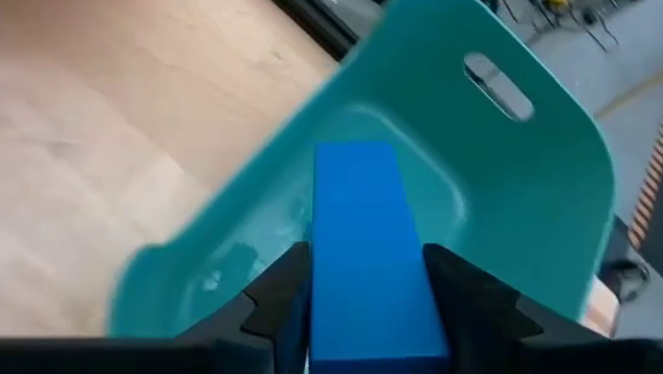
- camera-to-blue block at (358, 212) distance (centimeters): 11.4
- closer one (point (35, 310), point (65, 35)): point (35, 310)
- depth of point (510, 33) (centimeters): 24.4
- measured depth of point (518, 298) (centimeters): 7.1
- point (503, 150) depth estimate (centimeters): 30.2
- point (549, 21) depth estimate (centimeters): 207.5
- range to point (113, 188) (centimeters): 24.4
